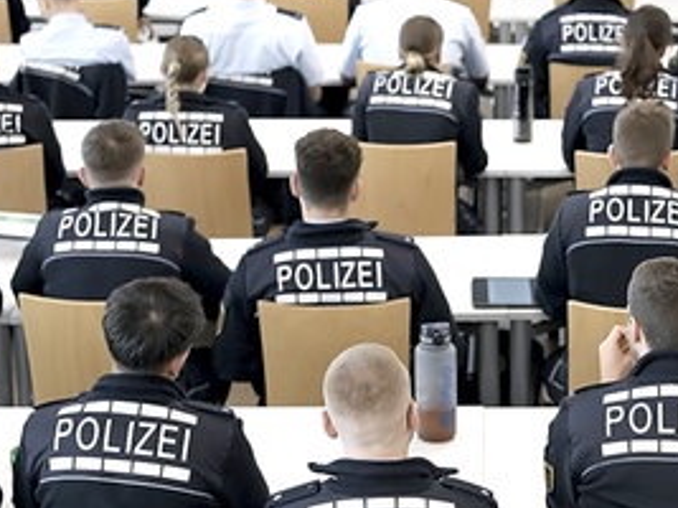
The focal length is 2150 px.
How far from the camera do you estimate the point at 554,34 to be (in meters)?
8.70

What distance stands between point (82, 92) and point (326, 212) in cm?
307

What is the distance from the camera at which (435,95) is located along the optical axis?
727cm

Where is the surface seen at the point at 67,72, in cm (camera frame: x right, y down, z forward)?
(-103, -69, 834)

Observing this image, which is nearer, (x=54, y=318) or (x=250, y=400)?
(x=54, y=318)

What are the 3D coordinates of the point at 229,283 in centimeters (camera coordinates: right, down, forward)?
(-28, 8, 560)

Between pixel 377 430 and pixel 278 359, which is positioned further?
pixel 278 359

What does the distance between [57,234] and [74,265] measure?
3.7 inches

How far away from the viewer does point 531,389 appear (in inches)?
243

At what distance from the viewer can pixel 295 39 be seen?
8487mm

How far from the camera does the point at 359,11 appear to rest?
8727 millimetres

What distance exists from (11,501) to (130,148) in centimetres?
153

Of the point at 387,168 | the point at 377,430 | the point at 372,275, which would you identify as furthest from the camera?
the point at 387,168

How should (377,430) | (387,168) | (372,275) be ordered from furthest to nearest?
1. (387,168)
2. (372,275)
3. (377,430)

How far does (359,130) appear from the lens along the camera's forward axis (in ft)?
24.5

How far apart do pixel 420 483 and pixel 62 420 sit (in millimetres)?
768

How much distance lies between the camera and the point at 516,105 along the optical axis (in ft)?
27.6

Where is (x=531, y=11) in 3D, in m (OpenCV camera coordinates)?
(0.92, -1.16, 10.21)

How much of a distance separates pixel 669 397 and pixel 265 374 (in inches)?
61.0

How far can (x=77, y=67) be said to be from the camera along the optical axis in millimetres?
8357

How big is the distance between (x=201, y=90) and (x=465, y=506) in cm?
347

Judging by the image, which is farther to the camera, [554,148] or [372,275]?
[554,148]

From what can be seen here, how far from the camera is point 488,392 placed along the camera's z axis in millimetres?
5944
